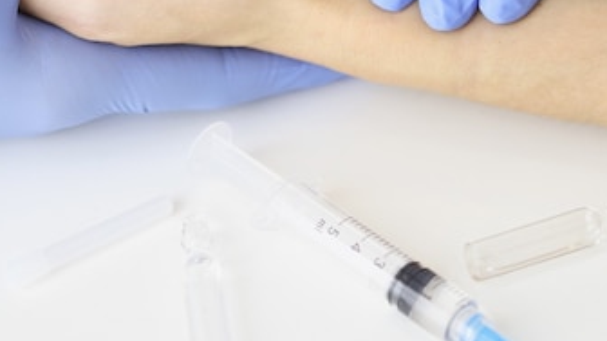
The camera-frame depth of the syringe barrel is 17.5 inches.
